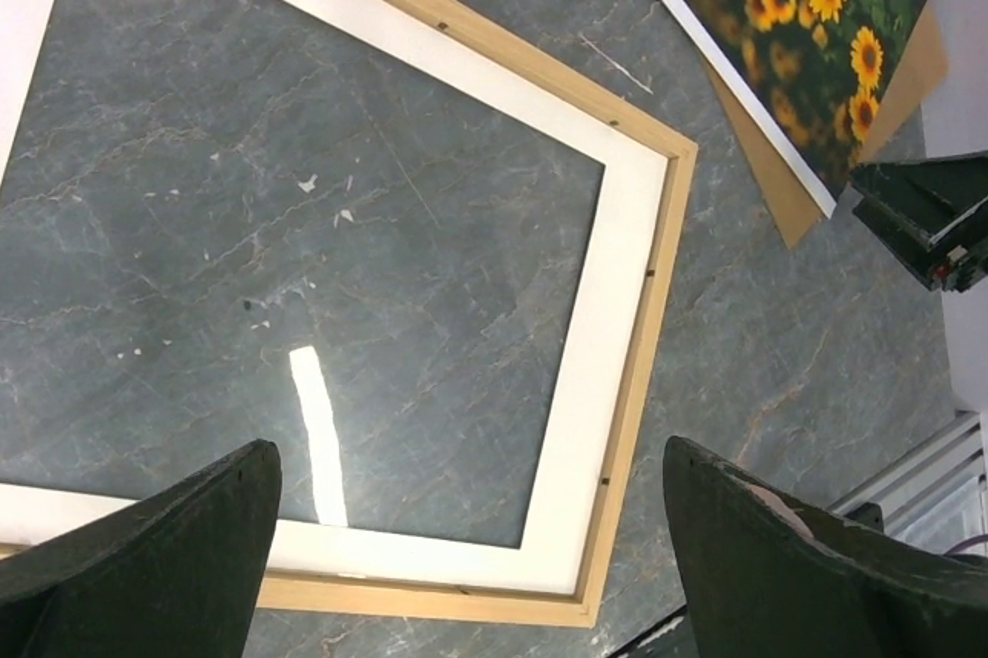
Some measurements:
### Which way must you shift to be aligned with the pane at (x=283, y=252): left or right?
Left

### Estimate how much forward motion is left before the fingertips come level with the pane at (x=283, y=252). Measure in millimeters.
182 mm

